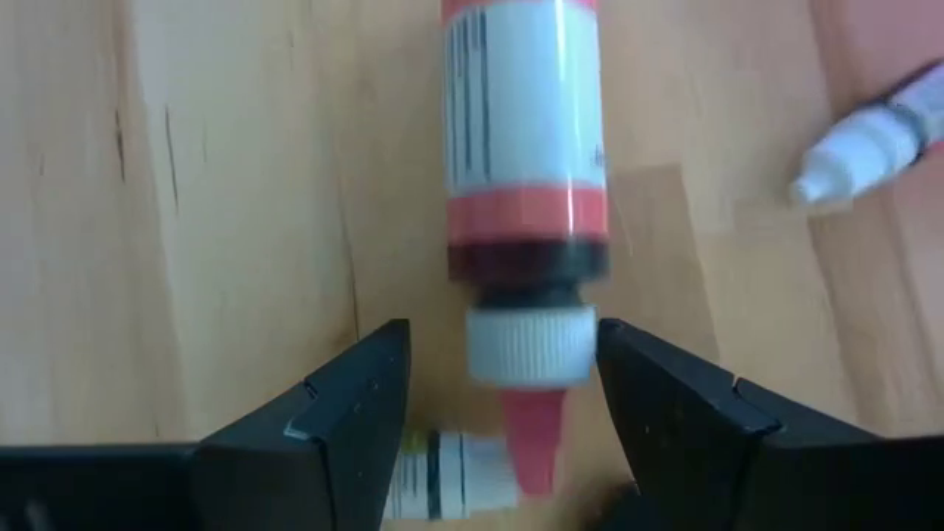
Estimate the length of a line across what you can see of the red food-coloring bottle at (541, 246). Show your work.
Actual span ≈ 3.2 cm
Opposite edges: (448, 248), (607, 246)
Span in pixels = sqrt((607 - 448)^2 + (248 - 246)^2) = 159 px
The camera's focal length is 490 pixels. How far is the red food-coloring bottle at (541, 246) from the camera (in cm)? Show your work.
Depth = focal length * actual span / span in pixels = 490 * 3.2 / 159 = 9.9 cm
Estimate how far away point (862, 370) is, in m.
0.121
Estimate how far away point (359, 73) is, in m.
0.122
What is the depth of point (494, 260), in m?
0.094
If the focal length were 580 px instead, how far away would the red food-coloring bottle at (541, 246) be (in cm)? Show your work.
Depth = focal length * actual span / span in pixels = 580 * 3.2 / 159 = 11.7 cm
